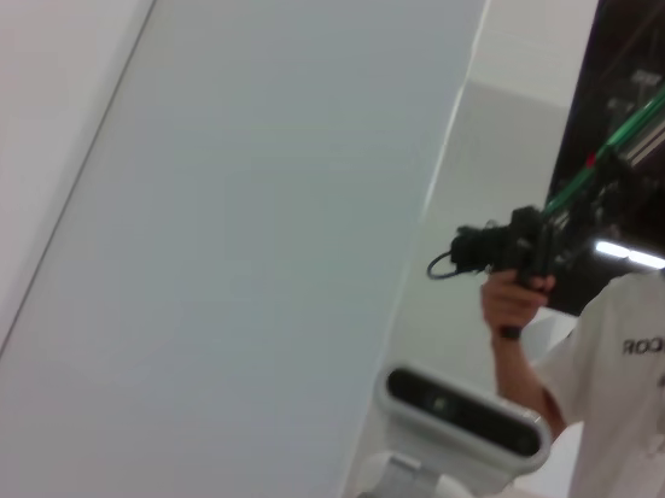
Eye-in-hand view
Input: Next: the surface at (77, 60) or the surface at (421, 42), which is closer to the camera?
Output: surface at (77, 60)
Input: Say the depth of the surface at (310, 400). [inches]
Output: 31.0
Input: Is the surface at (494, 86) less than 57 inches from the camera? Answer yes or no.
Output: No.
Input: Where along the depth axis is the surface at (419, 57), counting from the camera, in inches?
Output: 35.0
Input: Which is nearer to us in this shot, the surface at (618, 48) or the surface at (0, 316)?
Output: surface at (0, 316)
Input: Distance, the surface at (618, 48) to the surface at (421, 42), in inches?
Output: 152.4
